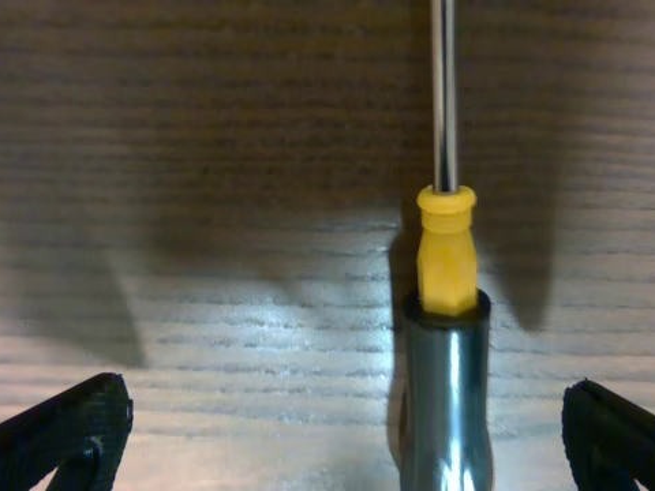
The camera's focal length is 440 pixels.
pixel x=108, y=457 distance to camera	3.5 in
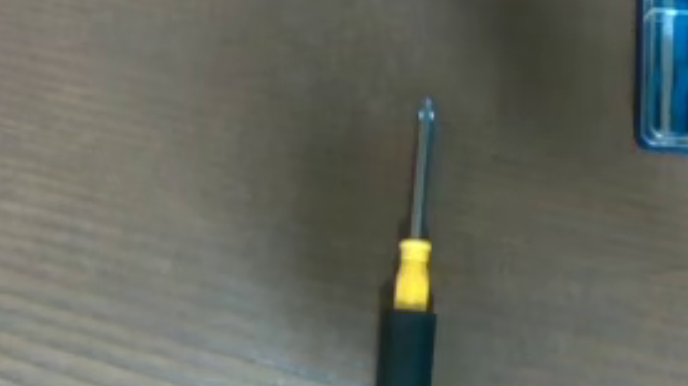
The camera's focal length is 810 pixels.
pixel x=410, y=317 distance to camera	10.0 in
